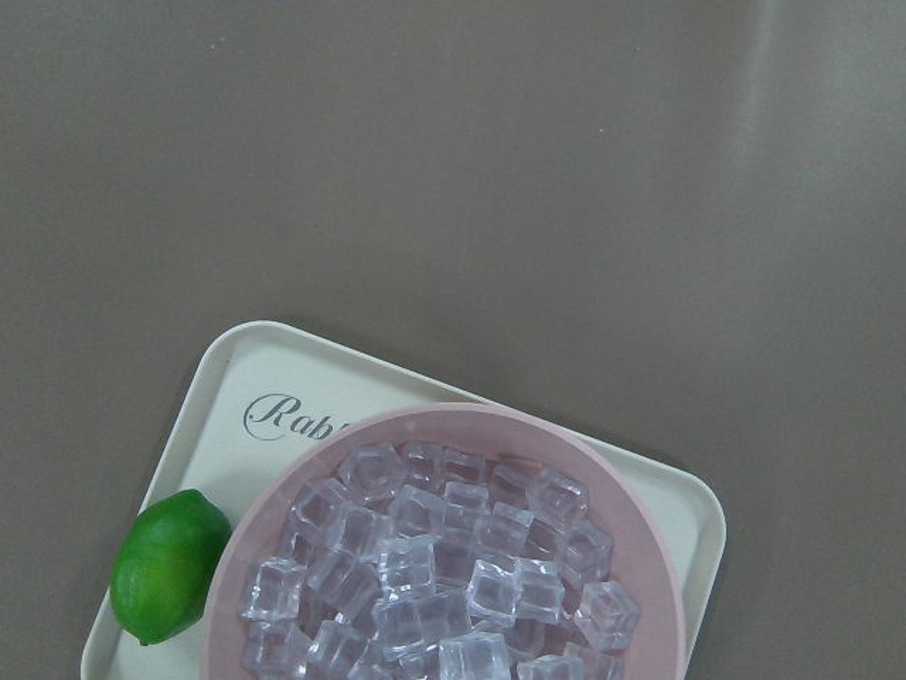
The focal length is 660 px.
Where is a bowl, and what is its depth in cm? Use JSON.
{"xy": [499, 432], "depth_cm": 30.6}
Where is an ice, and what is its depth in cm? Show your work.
Position in the image: (605, 616)
Edges: (596, 647), (617, 583)
Apparent size = √((617 − 596)² + (647 − 583)²) = 67 px
Actual size ≈ 3.1 cm
Distance from the camera = focal length × actual size ÷ apparent size = 660 × 3.1 ÷ 67 = 30.5 cm
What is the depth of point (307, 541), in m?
0.302
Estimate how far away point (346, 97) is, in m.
0.379
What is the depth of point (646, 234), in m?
0.392
